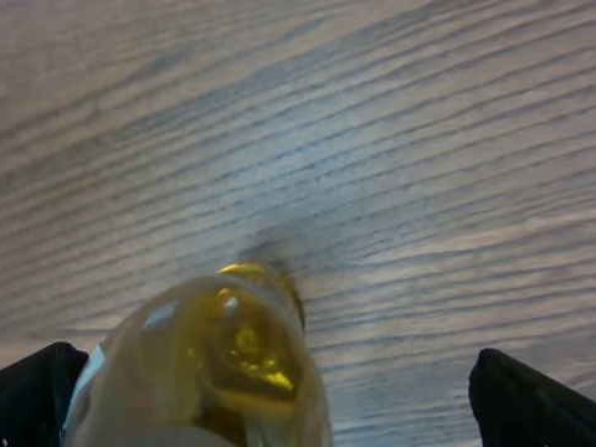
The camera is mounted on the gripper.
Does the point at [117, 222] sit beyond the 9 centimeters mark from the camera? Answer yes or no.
yes
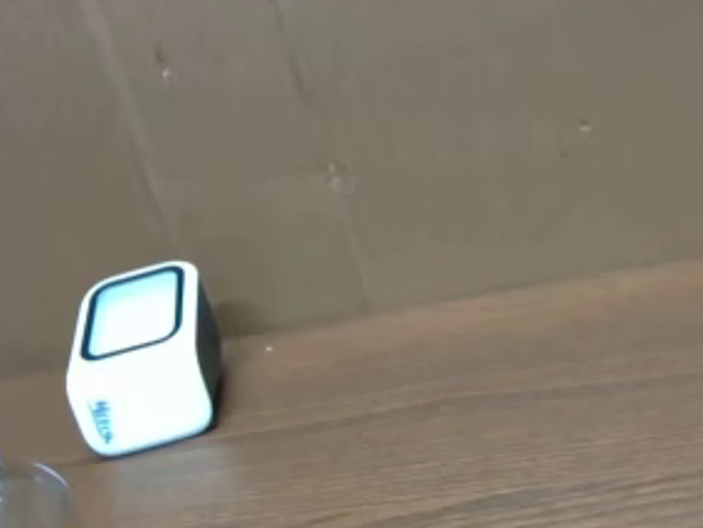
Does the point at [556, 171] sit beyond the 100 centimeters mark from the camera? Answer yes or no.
no
